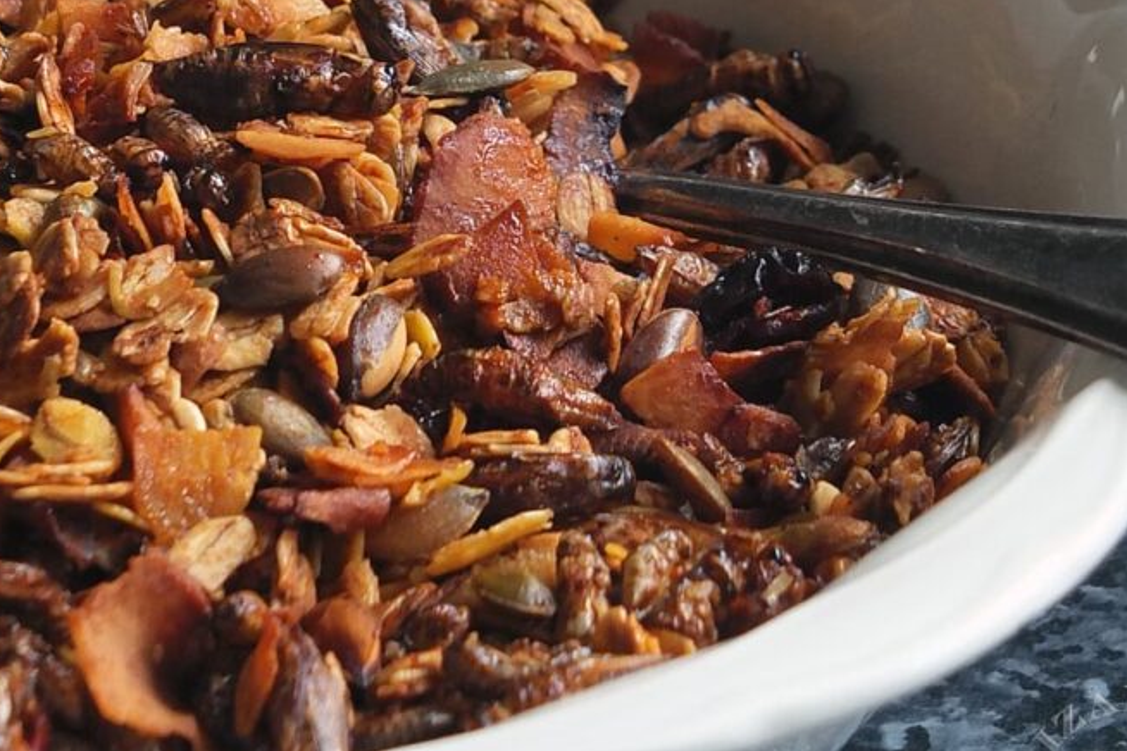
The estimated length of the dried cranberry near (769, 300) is 14 millimeters.
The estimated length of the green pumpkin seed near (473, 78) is 14 millimeters.
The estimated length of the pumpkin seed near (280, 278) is 13 millimeters.
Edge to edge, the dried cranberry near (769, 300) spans 10 millimeters.
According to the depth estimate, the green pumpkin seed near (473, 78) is 354 millimeters from the camera.
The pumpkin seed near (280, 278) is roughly 6 millimeters across.
